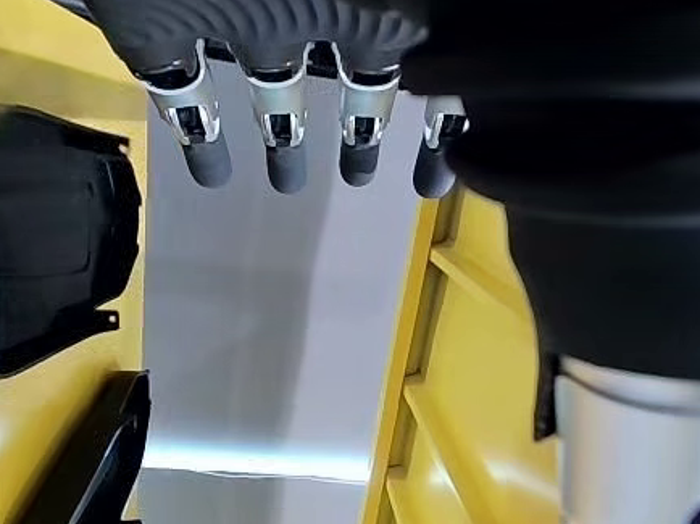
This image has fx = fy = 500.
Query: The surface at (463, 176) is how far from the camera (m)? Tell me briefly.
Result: 0.070 m from the camera.
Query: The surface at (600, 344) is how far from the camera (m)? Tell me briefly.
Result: Estimated at 0.065 m.
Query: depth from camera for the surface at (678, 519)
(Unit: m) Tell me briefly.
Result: Somewhere near 0.065 m.
